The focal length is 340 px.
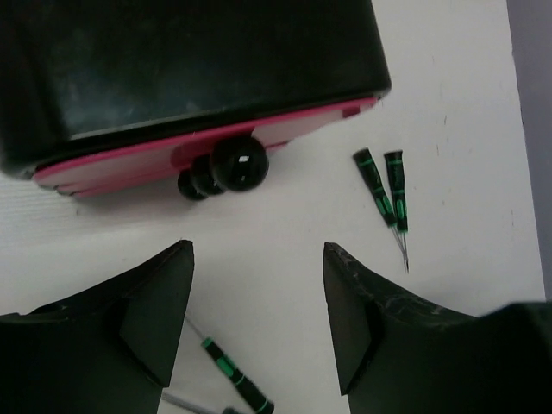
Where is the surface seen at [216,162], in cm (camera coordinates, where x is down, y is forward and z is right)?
(-2.4, 16.9, -2.6)

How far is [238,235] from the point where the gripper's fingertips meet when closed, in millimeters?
184

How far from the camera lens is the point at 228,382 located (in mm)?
324

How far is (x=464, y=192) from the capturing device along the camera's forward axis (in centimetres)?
45.7

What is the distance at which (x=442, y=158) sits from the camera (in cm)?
44.3

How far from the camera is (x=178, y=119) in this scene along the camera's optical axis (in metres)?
0.133

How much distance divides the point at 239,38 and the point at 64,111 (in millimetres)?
75

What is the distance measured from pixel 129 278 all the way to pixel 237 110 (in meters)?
0.081

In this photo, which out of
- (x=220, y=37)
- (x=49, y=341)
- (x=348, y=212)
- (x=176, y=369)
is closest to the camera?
(x=49, y=341)

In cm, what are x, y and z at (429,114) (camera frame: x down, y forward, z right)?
(-12.4, 43.5, 20.7)

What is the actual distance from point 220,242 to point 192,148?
0.552ft

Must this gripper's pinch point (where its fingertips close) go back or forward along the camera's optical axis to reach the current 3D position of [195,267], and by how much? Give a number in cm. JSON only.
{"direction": "forward", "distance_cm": 16.6}

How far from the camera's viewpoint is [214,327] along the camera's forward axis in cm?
32.0

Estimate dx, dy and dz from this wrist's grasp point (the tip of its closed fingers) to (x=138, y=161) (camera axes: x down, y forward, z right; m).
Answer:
(-0.040, 0.014, -0.058)

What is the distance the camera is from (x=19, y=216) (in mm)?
263

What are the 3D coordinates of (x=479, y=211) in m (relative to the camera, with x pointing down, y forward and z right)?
(0.002, 0.468, 0.294)

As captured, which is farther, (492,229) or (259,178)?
(492,229)

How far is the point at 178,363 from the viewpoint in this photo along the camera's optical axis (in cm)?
30.7

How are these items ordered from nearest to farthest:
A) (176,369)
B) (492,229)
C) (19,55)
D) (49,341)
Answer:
(49,341)
(19,55)
(176,369)
(492,229)

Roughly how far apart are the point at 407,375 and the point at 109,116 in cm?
12.3

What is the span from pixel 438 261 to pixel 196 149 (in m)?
0.377

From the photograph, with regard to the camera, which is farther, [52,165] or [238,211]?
[238,211]

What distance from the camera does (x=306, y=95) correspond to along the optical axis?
0.512ft

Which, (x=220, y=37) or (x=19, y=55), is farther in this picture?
(x=220, y=37)

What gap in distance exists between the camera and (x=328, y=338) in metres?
0.368

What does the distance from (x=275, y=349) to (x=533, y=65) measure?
0.584m

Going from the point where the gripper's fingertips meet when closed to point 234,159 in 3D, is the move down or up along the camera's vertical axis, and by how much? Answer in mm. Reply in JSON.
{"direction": "up", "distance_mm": 41}
